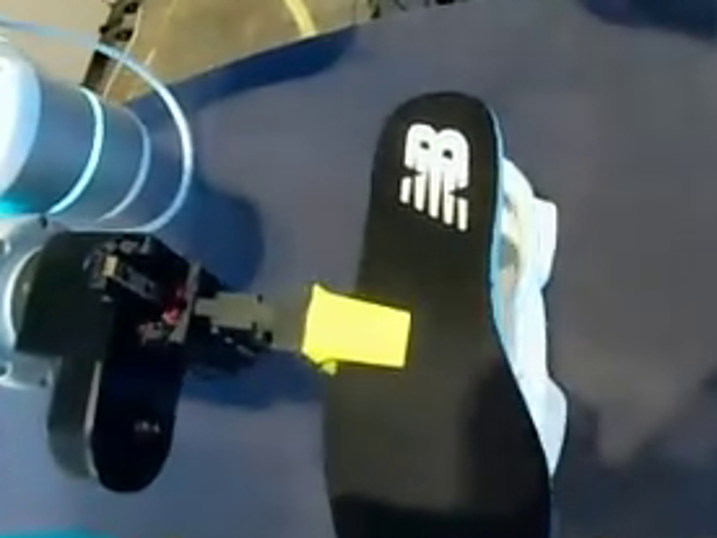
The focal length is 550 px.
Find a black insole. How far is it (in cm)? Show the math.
Pixel: (437, 487)
Edges: (326, 400), (511, 374)
Span in the image = √((511 - 326)² + (400 - 374)²) = 187 px
Actual span ≈ 7.3 cm
Distance = focal length · actual span / span in the image = 550 · 7.3 / 187 = 21.5 cm
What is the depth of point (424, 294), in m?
0.217
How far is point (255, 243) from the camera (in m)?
0.588
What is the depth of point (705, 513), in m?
0.379
